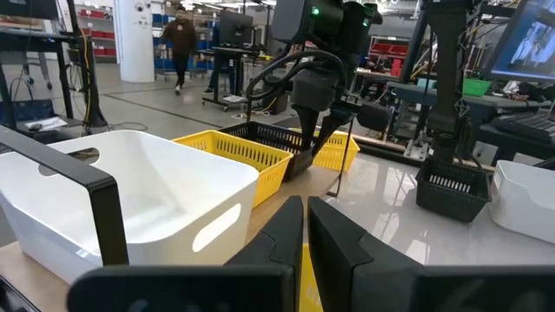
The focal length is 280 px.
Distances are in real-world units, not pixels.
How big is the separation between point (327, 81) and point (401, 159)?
45.2cm

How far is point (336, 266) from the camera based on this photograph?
6.9 cm

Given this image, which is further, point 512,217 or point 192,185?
point 512,217

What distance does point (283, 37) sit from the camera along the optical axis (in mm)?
329

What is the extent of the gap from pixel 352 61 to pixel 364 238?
33.7cm

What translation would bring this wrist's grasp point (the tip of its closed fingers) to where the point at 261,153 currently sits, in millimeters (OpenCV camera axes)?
(-41, -27, 360)

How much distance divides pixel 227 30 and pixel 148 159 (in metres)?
3.256

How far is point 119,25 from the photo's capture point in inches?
136.47

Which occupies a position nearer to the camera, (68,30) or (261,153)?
(261,153)

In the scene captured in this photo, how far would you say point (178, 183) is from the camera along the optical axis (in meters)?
0.344

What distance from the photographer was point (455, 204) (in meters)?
0.488

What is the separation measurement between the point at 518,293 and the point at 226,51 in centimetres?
349.9

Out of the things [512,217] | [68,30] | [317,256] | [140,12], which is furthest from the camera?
[140,12]

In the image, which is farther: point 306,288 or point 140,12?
point 140,12

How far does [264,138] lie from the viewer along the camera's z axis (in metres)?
0.605

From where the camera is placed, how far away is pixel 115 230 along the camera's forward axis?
0.170 meters

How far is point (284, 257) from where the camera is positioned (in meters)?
0.060

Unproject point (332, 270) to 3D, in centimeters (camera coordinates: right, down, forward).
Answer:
(1.3, 2.9, 7.2)

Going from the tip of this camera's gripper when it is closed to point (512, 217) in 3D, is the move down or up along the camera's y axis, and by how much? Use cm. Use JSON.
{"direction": "down", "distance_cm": 7.9}

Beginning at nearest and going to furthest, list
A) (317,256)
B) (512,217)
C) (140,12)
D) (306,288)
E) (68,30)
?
(317,256) → (306,288) → (512,217) → (68,30) → (140,12)

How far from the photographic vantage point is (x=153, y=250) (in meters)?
0.189

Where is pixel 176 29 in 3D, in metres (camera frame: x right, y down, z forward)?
(-1.270, -1.594, 3.423)

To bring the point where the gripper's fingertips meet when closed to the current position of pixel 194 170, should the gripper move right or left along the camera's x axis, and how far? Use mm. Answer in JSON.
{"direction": "left", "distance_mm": 108}

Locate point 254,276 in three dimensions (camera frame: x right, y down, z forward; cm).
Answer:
(-0.3, 1.4, 3.4)

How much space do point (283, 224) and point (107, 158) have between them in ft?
1.097

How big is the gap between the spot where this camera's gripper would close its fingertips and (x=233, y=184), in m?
0.199

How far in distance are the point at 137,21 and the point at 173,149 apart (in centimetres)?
399.0
